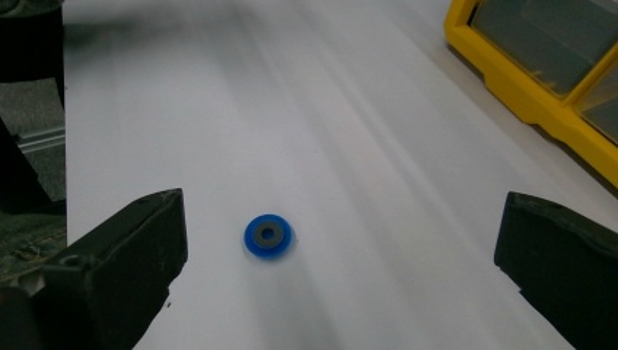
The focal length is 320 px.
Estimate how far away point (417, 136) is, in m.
0.252
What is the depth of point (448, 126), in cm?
26.0
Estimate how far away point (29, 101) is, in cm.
115.1
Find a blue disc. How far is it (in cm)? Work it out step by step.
Location: (268, 229)
Endpoints: (252, 252), (284, 220)
Size in pixels = sqrt((284 - 252)^2 + (252 - 220)^2) = 45 px
Physical size: about 2.7 cm
Distance = focal length * physical size / size in pixels = 320 * 2.7 / 45 = 19.2 cm
